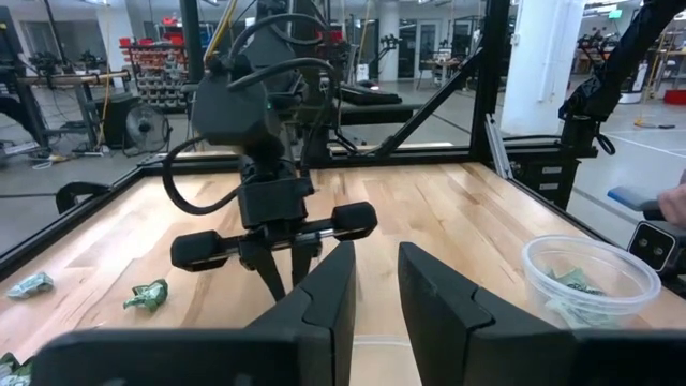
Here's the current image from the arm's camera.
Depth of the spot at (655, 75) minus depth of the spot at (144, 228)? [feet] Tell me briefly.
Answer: by 12.1 ft
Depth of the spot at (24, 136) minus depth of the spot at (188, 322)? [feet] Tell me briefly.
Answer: by 10.1 ft
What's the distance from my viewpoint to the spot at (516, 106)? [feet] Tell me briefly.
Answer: Estimated at 11.2 ft.
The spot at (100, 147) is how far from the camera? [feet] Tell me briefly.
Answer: Approximately 10.9 ft.
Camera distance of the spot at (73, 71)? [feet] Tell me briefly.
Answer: 11.1 ft or so.
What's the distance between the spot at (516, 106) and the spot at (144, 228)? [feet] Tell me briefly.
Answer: 11.9 ft or so.
